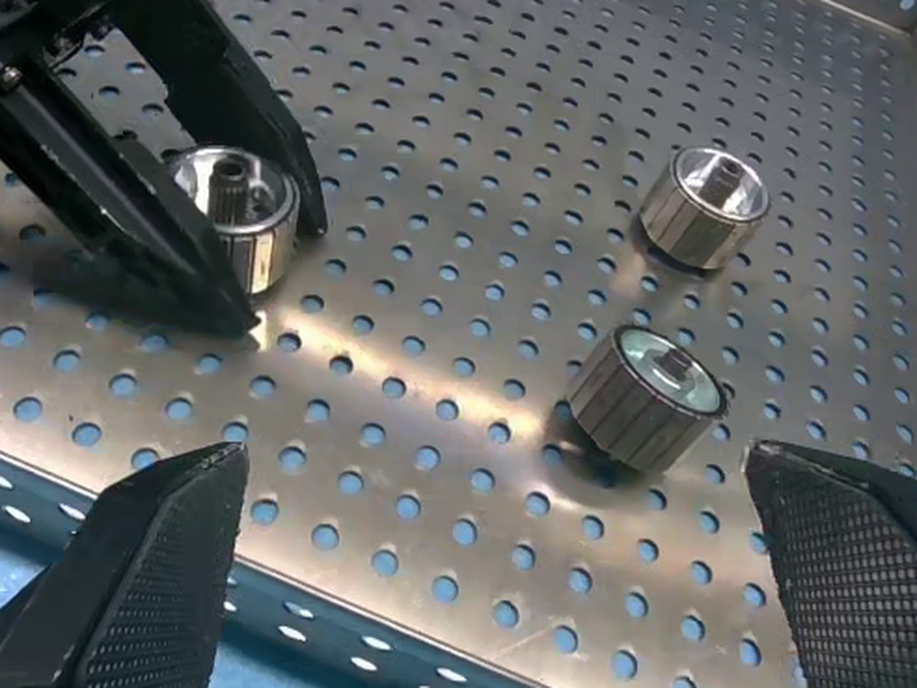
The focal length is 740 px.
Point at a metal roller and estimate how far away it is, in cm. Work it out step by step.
Position in the image: (642, 396)
Edge pixels: (596, 348), (688, 446)
Span in the image = sqrt((688 - 596)**2 + (446 - 348)**2) = 134 px
True span ~ 3.7 cm
Distance from the camera = focal length * true span / span in the image = 740 * 3.7 / 134 = 20.4 cm
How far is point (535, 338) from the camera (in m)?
0.24
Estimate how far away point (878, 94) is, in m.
0.39
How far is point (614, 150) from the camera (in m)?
0.31
